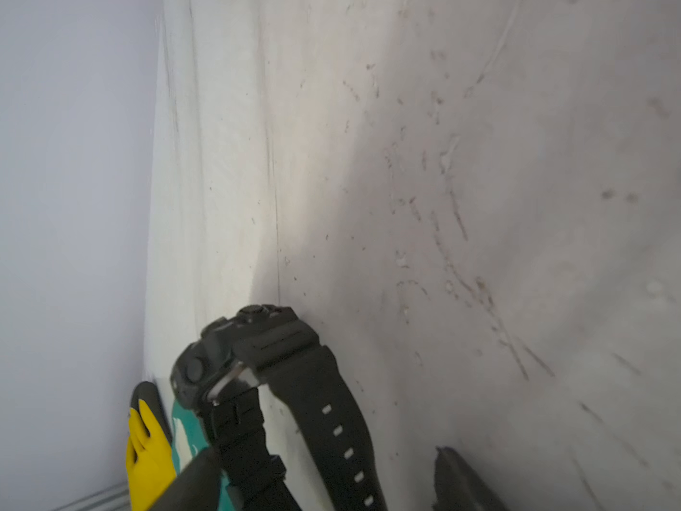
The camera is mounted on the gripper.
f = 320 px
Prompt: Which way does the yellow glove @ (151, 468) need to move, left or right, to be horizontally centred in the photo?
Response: right

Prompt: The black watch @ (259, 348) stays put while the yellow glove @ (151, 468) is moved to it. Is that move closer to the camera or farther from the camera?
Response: closer

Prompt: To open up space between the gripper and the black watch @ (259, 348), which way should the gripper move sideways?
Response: right

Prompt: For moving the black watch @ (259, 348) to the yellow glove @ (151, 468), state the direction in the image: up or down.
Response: down

